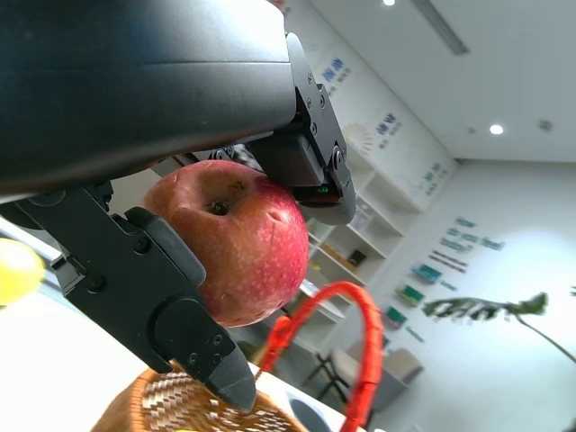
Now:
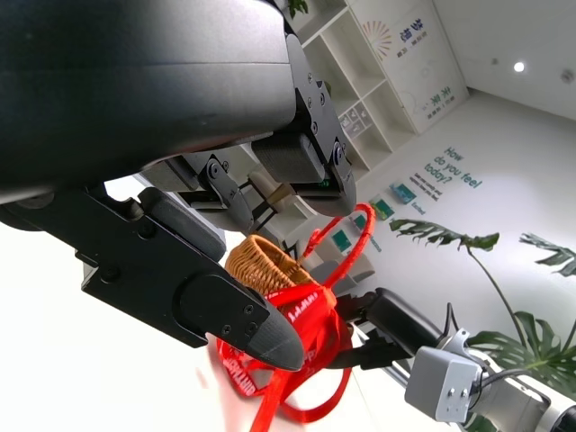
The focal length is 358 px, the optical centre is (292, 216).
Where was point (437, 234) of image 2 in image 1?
[478, 309]
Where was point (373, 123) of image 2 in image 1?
[376, 213]
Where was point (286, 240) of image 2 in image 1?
[320, 352]
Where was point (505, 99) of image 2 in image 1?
[495, 160]
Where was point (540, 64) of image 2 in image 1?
[516, 121]
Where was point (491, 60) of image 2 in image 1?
[468, 130]
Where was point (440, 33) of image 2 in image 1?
[413, 120]
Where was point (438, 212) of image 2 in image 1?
[470, 285]
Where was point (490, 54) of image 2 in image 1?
[465, 124]
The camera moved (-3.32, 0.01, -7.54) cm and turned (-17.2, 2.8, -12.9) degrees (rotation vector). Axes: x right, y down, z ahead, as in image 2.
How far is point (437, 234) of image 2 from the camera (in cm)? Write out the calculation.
Match in image 1: (478, 309)
Lens distortion: small
With the camera's turn undone = (478, 309) rotated by (17.2, -2.8, 12.9) degrees = (437, 234)
Parallax in x = 437 − 437 = 0 px, too small to triangulate
Depth ≈ 209.4 cm
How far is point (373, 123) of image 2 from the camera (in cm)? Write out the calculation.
Match in image 1: (376, 213)
Lens distortion: small
With the camera's turn undone = (376, 213) rotated by (17.2, -2.8, 12.9) degrees = (372, 121)
Parallax in y = 121 − 123 = -2 px, too small to triangulate
Depth ≈ 425.5 cm
